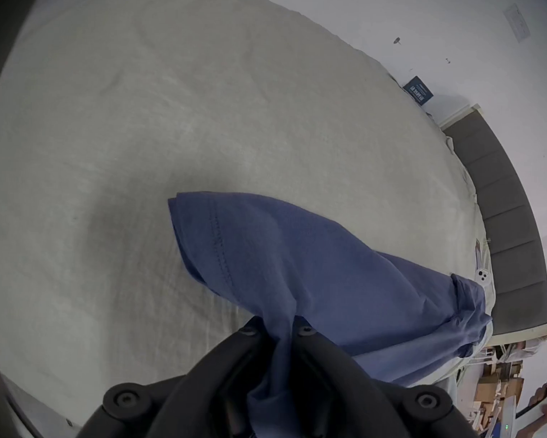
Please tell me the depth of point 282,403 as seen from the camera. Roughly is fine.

The distance between the camera and point 282,403 comes out to 7 cm.

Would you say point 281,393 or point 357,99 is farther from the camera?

Measured from the camera, the farther of point 281,393 and point 357,99 is point 357,99.

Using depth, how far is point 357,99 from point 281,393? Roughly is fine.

The 3D distance between point 357,99 and point 281,393 comes to 43 cm.

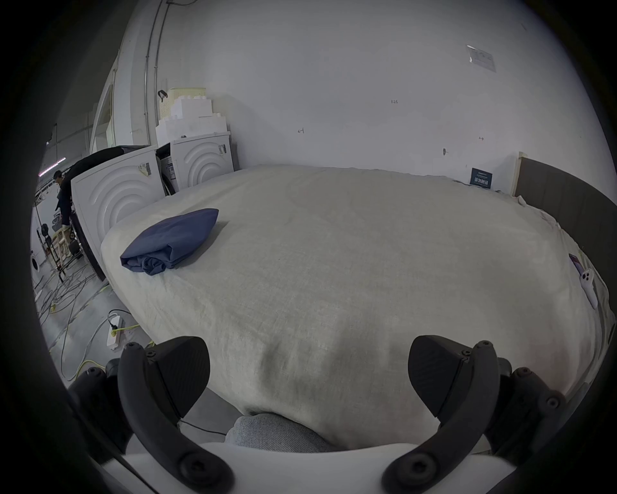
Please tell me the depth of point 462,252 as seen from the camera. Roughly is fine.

The distance between the camera and point 462,252 comes out to 26 cm.

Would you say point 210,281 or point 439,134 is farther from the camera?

Measured from the camera, the farther of point 210,281 and point 439,134 is point 439,134.

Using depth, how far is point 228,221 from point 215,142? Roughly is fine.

The 3D distance between point 228,221 and point 215,142 comes to 112 cm.

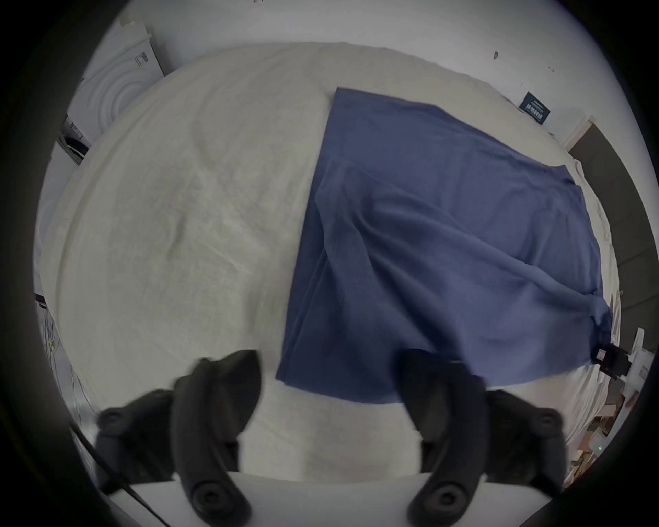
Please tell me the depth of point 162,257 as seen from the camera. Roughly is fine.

The distance between the camera and point 162,257 comes out to 13 cm.

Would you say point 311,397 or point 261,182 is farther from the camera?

Measured from the camera, the farther of point 311,397 and point 261,182 is point 261,182.

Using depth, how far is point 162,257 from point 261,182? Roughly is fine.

The 3D distance between point 162,257 and point 261,182 comes to 11 cm.

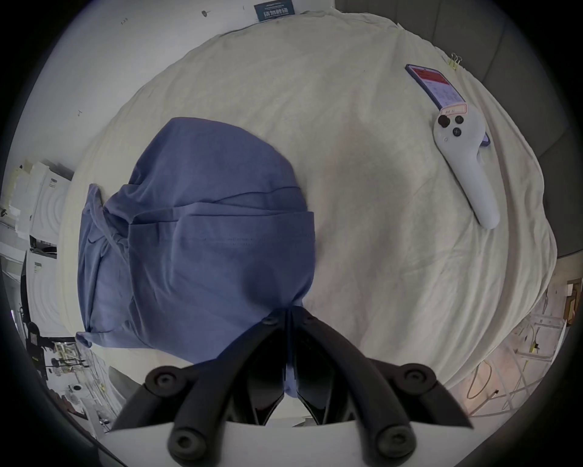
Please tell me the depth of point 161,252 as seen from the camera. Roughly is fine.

The distance between the camera and point 161,252 comes out to 15 cm.

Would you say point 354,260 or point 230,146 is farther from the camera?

Measured from the camera, the farther of point 354,260 and point 230,146 is point 230,146.

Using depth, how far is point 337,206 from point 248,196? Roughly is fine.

The 3D distance between point 337,206 and point 248,196 comes to 7 cm.

